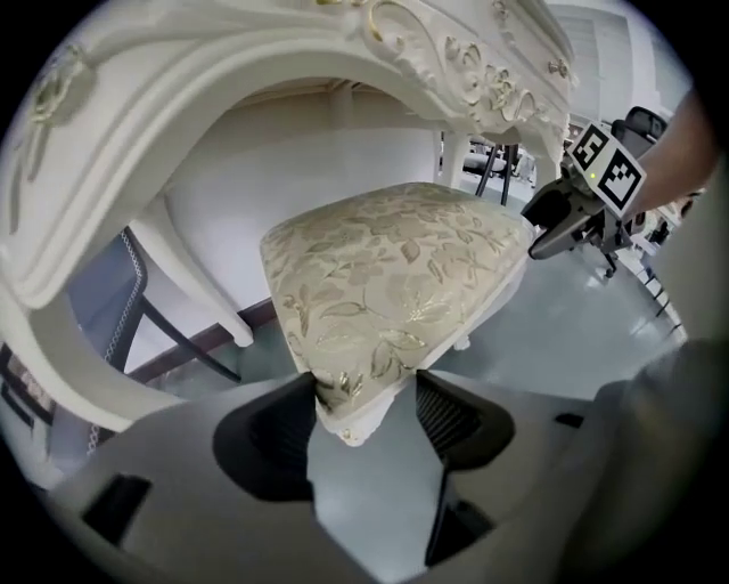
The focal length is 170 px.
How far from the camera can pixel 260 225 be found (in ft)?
1.379

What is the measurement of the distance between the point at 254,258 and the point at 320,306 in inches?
18.78

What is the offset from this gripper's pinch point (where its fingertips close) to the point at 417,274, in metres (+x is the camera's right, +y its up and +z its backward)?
(0.029, 0.067, -0.006)

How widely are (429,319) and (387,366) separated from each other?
0.038 metres

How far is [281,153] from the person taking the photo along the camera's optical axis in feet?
1.123

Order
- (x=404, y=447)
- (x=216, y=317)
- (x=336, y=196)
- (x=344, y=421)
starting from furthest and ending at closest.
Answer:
(x=336, y=196), (x=216, y=317), (x=404, y=447), (x=344, y=421)

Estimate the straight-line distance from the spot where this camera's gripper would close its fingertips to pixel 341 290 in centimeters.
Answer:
6.0

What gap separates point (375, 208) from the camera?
6.62 inches

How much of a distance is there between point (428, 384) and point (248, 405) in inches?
2.94

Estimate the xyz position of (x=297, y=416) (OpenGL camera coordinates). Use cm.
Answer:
(-2.9, -5.4, -6.4)

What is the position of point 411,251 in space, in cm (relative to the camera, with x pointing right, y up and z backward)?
(3.7, 3.2, -12.7)

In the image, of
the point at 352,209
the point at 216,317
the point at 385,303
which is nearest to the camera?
the point at 385,303

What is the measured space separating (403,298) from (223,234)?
511mm

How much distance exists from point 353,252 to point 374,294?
0.136ft

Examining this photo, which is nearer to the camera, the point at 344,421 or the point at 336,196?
the point at 344,421

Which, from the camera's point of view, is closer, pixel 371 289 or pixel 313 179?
pixel 371 289

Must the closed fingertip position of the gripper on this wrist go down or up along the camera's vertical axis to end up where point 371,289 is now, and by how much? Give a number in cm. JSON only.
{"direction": "up", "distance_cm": 5.6}

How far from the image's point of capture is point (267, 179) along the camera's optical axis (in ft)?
1.192

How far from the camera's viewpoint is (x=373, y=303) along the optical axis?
107 millimetres

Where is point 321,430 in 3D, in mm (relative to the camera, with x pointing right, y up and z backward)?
(-104, -338, -351)

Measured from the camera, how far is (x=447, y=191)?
8.01 inches

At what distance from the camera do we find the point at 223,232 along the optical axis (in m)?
0.372

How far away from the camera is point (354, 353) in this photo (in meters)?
0.094

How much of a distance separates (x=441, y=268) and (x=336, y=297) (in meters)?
0.077

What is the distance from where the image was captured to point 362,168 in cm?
47.5

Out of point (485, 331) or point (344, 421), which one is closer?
point (344, 421)

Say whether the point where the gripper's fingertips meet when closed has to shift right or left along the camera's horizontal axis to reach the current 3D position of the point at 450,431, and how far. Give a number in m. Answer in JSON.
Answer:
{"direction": "right", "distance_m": 0.027}
